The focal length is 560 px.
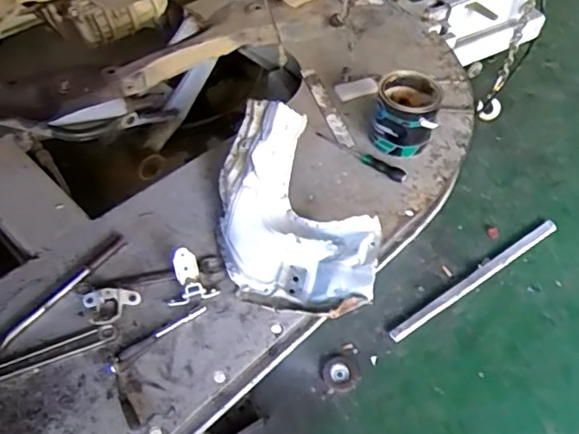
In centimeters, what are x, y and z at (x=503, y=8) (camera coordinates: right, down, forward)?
(76.6, -74.7, 198.9)

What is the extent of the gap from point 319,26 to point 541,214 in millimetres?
1271

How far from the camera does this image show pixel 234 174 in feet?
4.15

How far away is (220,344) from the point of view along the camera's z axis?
3.535ft

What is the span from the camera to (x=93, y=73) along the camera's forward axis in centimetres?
108.1

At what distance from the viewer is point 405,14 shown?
185.4cm

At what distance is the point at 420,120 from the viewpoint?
1.36 m

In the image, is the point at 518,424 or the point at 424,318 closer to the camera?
the point at 518,424

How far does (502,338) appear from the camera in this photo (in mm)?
1670

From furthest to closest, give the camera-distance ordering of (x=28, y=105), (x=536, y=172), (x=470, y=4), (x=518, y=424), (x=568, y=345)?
(x=536, y=172), (x=470, y=4), (x=568, y=345), (x=518, y=424), (x=28, y=105)

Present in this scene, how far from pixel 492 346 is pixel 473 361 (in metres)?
0.08

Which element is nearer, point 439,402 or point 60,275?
point 60,275

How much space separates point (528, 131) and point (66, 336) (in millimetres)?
2031

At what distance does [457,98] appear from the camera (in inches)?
62.41

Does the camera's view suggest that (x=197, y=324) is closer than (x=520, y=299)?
Yes

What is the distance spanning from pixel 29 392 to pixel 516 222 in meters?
1.61

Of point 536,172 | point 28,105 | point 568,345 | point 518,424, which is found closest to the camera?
point 28,105

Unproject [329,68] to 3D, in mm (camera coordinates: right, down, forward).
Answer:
(123, -458, 1711)

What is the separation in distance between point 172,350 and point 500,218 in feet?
4.42

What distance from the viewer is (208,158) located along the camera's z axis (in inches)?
53.49

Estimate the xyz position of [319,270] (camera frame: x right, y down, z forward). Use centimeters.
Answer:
(6.3, 11.0, 114.8)

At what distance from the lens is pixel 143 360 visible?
1.04 meters

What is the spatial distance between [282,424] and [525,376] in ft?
2.33
